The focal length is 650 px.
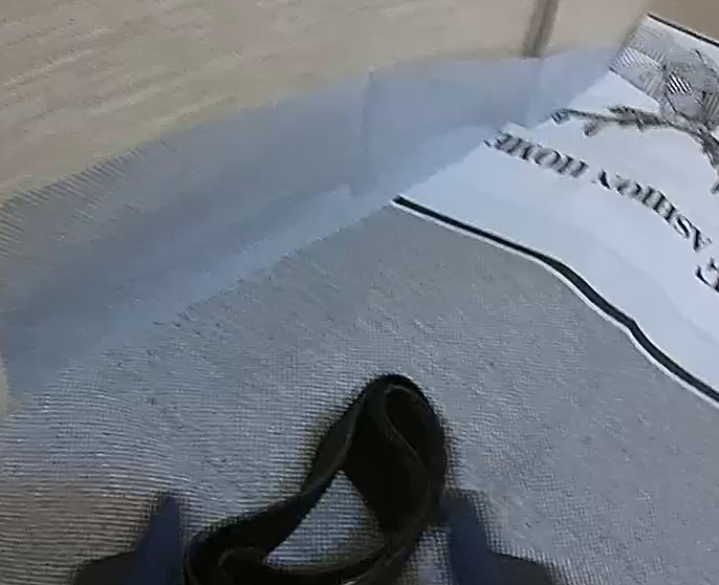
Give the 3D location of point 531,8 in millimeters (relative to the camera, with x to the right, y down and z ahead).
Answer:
(80, -132, 272)

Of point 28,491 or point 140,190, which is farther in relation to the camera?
point 140,190

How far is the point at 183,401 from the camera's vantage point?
6.29 inches

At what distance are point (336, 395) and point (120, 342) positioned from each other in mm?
62

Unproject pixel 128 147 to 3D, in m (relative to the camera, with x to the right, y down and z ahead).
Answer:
(-0.054, -0.035, 0.145)

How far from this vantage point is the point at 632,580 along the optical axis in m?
0.13

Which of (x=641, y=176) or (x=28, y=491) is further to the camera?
(x=641, y=176)

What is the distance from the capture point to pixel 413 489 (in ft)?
0.39

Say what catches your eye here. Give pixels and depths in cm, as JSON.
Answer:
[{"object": "black strap", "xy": [318, 551], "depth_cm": 12.3}]

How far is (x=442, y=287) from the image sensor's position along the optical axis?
0.20m

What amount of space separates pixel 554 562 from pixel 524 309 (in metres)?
0.08

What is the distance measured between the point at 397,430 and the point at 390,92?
0.13m

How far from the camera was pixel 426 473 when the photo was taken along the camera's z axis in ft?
0.40

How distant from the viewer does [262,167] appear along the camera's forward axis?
18.5cm

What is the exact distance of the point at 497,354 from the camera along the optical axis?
0.602ft

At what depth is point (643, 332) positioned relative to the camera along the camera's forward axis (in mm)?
196

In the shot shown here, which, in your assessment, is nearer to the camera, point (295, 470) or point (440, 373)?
point (295, 470)

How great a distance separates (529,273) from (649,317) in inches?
1.73
